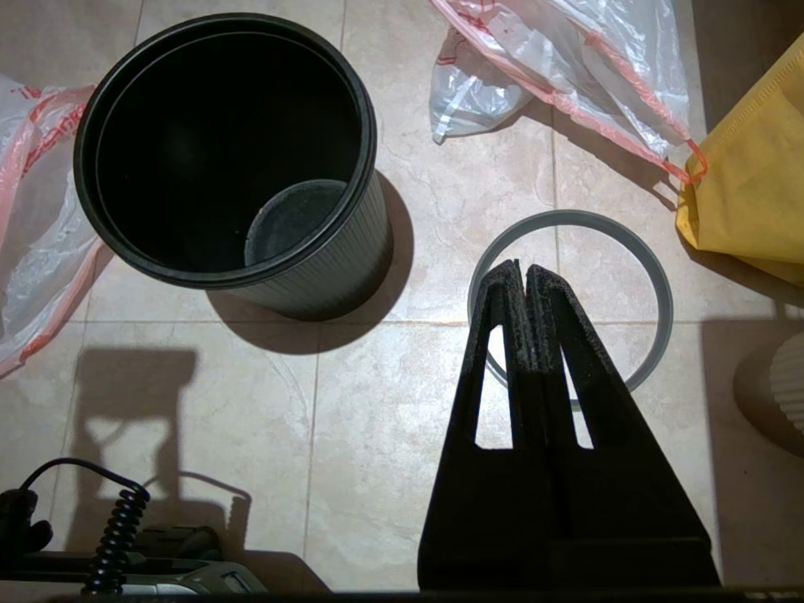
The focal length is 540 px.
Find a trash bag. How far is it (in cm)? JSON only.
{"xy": [589, 51], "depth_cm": 59.5}
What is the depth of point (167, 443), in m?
0.64
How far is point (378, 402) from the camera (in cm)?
64.9
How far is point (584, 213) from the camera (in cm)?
69.2
